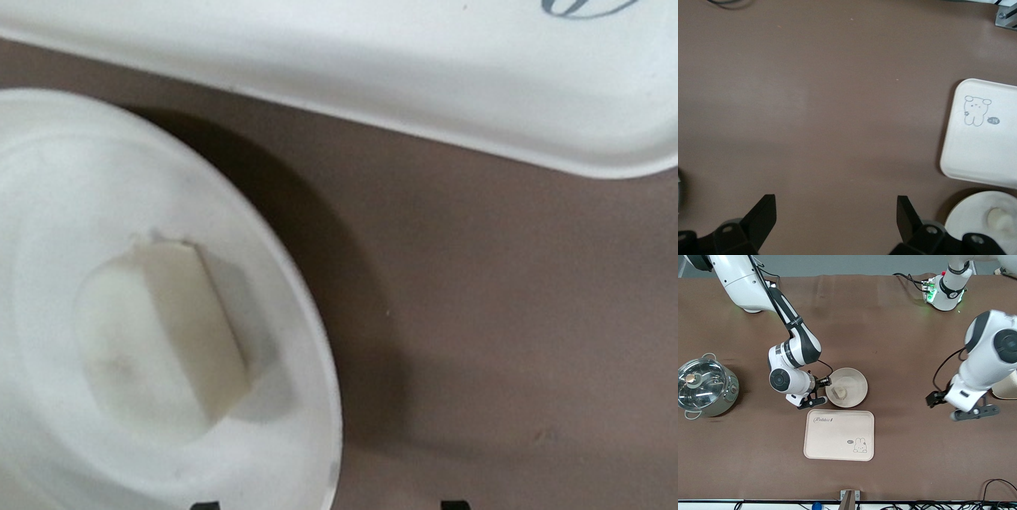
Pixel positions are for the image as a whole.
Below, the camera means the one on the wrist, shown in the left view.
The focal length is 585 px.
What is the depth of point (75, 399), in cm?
24.2
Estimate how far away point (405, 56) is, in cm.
16.1
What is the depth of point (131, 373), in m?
0.188
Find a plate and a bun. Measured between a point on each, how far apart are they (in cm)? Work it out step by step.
Plate: at (5, 222), depth ≈ 21.9 cm
Bun: at (163, 346), depth ≈ 18.2 cm
Gap across the image ≈ 8.6 cm
Depth gap = 21.9 - 18.2 = 3.7 cm
Distance = √(gap across the image² + depth gap²) = √(8.6² + 3.7²) = 9.4 cm
